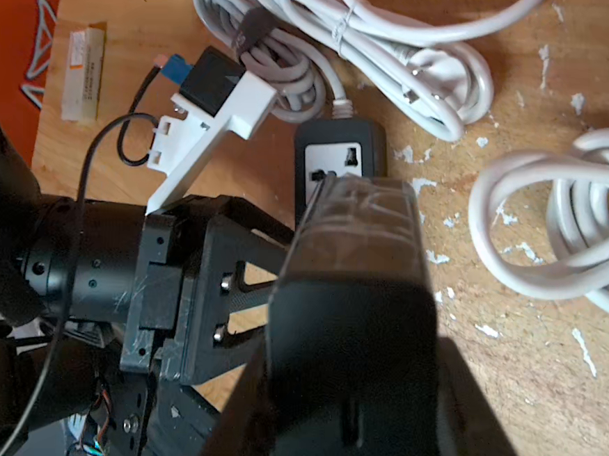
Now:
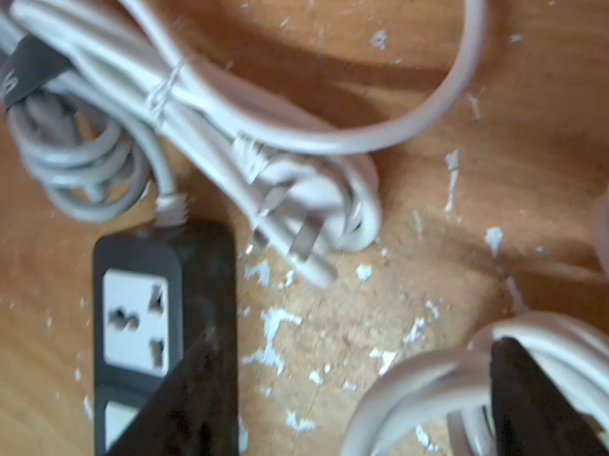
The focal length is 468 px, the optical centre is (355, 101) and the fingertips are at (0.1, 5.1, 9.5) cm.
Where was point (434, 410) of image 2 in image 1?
[532, 176]
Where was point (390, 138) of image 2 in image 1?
[496, 26]
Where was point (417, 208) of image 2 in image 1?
[519, 90]
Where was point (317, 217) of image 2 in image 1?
[448, 86]
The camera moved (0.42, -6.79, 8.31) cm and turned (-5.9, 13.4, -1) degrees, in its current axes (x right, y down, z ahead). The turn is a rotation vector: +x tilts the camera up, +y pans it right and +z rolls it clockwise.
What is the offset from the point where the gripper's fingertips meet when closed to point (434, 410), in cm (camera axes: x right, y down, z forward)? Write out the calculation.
Same point in image 1: (532, 176)
Lens distortion: small
With the camera's turn undone = (532, 176) rotated by (5.9, -13.4, 1) degrees = (413, 126)
Disparity in y = 126 - 410 = -284 px
Pixels from centre = 126 - 101 = 25 px
Depth = (focal length · move down - pixels from centre · move ahead) / disparity = (468 · (-6.79) - 25 · 8.31) / (-284) = (-3177.72 - 207.75) / (-284) = -3385.47 / (-284) = 11.9 cm
Right of the camera ≈ 2.0 cm
Down from the camera ≈ 7.4 cm
Offset = (right, down, depth) - fingertips = (2.0, 7.4, 11.9) - (0.1, 5.1, 9.5) = (1.9, 2.3, 2.4) cm
Between the fingers? no
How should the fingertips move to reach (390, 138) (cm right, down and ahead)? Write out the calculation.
Same point in image 1: (496, 26)
Lens distortion: small
With the camera's turn undone = (496, 26) rotated by (5.9, -13.4, 1) degrees = (386, -19)
Disparity in y = -19 - 138 = -157 px
Pixels from centre = -19 - 101 = -120 px
Depth = (focal length · move down - pixels from centre · move ahead) / disparity = (468 · (-6.79) - (-120) · 8.31) / (-157) = (-3177.72 - (-997.2)) / (-157) = -2180.52 / (-157) = 13.9 cm
Right of the camera = (x - centre x) · depth / focal length = (390 - 355) · 13.9 / 468 = 1.0 cm
Down from the camera = (y - centre y) · depth / focal length = (138 - 101) · 13.9 / 468 = 1.1 cm
Offset = (right, down, depth) - fingertips = (1.0, 1.1, 13.9) - (0.1, 5.1, 9.5) = (0.9, -4.0, 4.4) cm
Between the fingers? no
